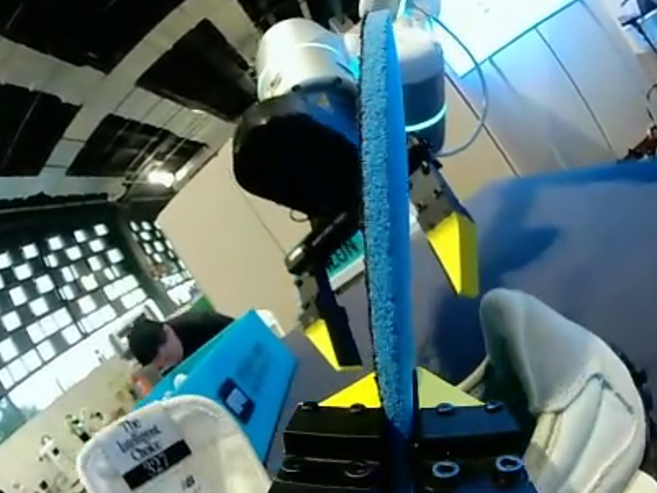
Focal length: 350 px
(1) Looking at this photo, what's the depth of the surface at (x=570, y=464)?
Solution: About 0.066 m
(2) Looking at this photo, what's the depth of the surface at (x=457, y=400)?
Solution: About 0.085 m
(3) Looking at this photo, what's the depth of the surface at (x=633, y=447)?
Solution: About 0.067 m
